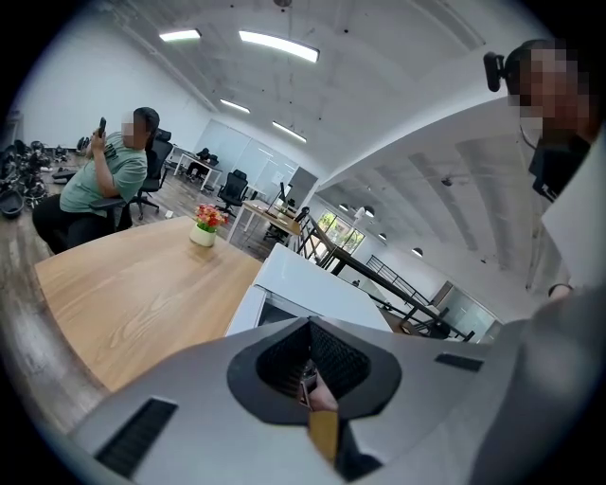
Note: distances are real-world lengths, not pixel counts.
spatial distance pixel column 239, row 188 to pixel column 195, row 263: 307.4 cm
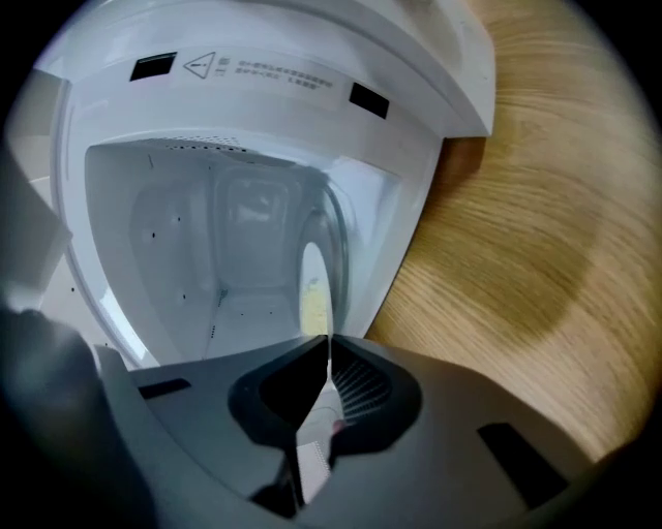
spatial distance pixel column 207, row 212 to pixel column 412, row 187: 32.0 cm
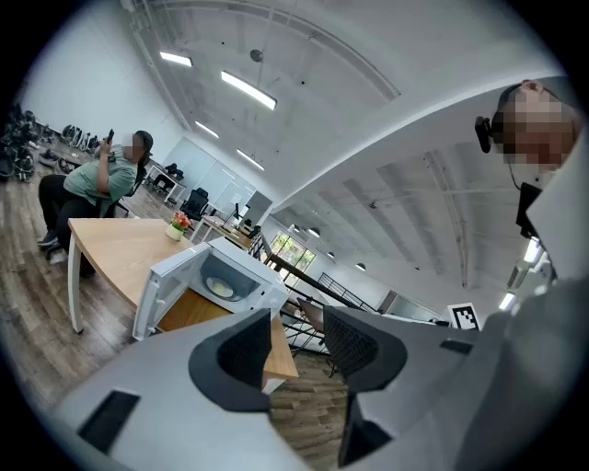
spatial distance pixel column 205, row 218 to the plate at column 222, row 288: 191.3 cm
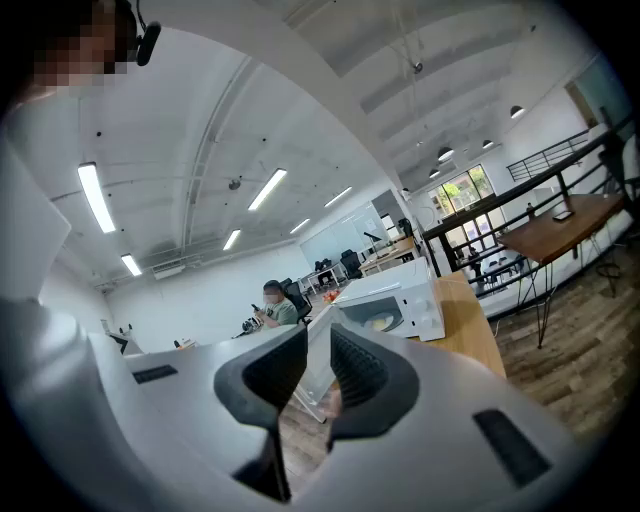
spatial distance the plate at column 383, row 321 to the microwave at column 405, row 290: 28.5 cm
